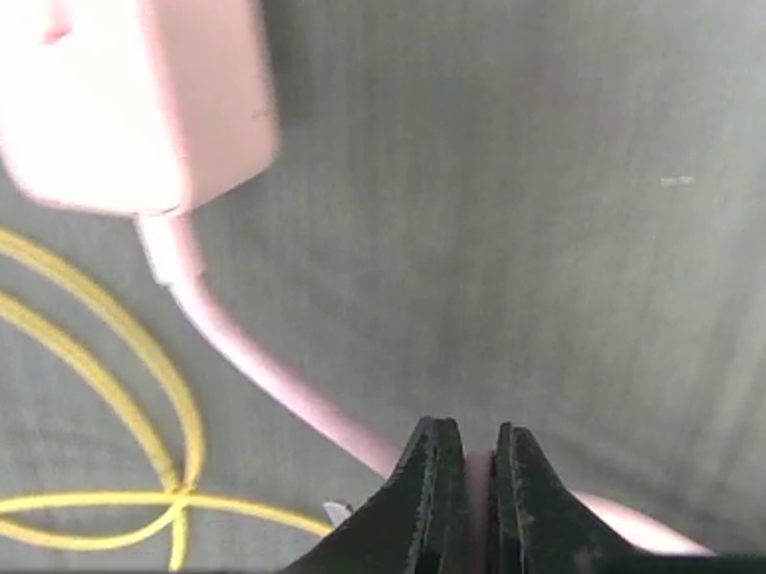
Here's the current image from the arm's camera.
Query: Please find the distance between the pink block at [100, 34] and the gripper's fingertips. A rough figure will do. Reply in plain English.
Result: It measures 4 inches.
